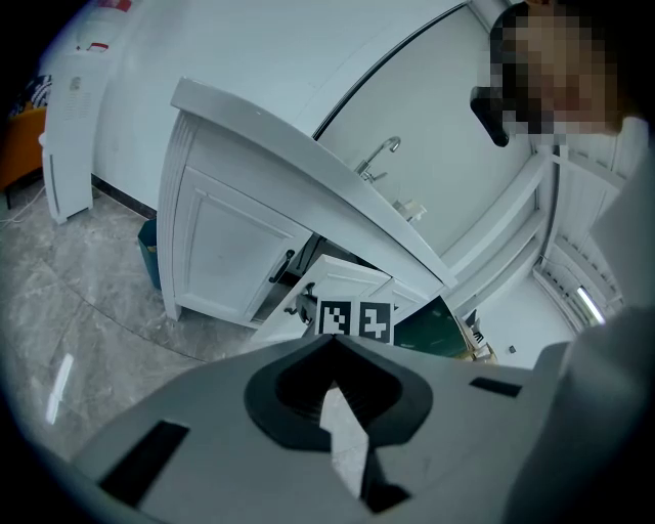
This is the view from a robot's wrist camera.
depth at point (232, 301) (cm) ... 43.6
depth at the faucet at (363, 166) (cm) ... 60.9
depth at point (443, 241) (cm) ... 126.3
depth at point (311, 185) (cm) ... 25.9
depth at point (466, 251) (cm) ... 122.0
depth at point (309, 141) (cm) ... 18.8
